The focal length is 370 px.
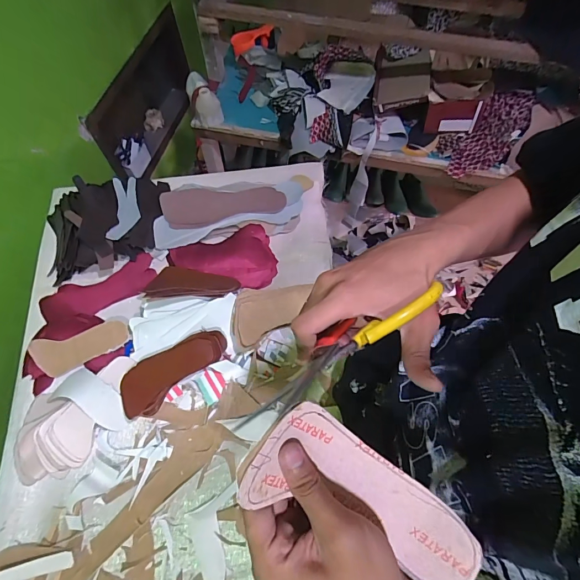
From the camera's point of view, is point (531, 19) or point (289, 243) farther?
point (531, 19)

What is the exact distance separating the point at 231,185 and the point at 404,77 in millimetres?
638

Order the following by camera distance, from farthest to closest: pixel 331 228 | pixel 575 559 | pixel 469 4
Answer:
pixel 331 228, pixel 469 4, pixel 575 559

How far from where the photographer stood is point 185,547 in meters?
0.552

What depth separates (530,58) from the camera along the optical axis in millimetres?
856

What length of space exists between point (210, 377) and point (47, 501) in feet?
1.015

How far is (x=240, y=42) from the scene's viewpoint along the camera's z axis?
1152 millimetres

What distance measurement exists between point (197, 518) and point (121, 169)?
125.5 centimetres

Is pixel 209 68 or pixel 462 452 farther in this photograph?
pixel 209 68

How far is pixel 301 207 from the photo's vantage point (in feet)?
2.588

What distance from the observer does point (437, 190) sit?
143.6cm

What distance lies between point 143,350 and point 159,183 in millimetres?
366

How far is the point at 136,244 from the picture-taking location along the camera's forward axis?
726 mm

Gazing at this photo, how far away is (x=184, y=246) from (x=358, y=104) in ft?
2.084

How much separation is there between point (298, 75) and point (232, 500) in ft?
3.550

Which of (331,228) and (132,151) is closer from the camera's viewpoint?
(132,151)

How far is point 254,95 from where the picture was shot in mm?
1113

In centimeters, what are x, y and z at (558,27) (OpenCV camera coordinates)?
(68.6, -67.0, 93.5)

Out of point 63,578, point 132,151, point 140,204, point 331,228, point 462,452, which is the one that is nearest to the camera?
point 462,452

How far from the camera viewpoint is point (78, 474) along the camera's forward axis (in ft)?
1.955

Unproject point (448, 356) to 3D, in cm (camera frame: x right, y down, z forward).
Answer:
(15.3, 6.4, 35.1)

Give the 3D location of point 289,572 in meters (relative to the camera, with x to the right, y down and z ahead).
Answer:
(0.000, 0.164, 0.212)

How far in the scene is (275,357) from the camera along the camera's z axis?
670 mm
